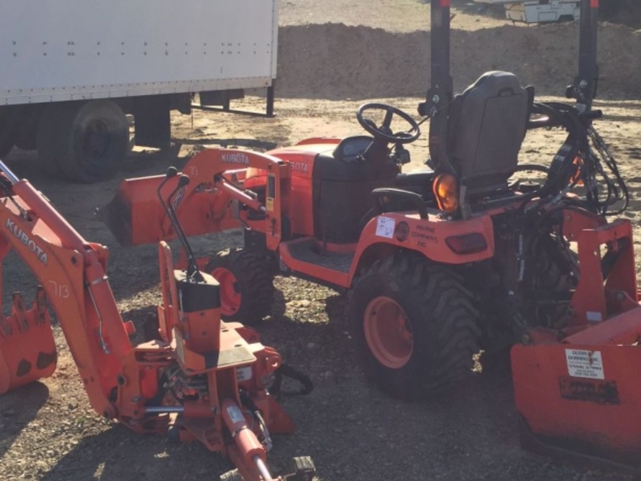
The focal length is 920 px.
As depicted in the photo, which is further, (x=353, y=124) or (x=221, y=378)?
(x=353, y=124)

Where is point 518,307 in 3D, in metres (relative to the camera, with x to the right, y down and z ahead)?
(1.02, 0.34, 4.71)

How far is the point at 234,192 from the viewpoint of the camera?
5.69 meters

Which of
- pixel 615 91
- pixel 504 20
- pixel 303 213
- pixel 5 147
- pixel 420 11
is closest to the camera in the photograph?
pixel 303 213

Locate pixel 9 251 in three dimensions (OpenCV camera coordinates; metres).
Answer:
(-1.64, 0.05, 4.97)

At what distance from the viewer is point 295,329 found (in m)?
6.22

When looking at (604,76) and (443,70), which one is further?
(604,76)

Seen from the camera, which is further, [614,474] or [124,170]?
[124,170]

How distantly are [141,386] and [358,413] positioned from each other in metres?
1.19

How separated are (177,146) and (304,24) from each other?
1208 centimetres

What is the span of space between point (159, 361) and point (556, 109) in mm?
2392

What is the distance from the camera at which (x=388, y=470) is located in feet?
14.2

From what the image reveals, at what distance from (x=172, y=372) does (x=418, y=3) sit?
4101 centimetres

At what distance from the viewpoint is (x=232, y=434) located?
13.4 feet

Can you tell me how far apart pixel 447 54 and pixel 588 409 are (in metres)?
1.74

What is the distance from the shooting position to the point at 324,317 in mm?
6417

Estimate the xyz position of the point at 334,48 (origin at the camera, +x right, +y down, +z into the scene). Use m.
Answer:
(0.36, -4.91, 23.46)

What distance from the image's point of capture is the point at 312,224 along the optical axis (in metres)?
5.78

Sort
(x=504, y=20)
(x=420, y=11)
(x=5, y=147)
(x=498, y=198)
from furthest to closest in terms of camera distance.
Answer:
1. (x=420, y=11)
2. (x=504, y=20)
3. (x=5, y=147)
4. (x=498, y=198)

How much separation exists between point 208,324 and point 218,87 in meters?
9.25

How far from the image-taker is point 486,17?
35667 millimetres

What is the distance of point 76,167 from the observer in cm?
1128

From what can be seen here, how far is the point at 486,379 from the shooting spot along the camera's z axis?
17.2 feet
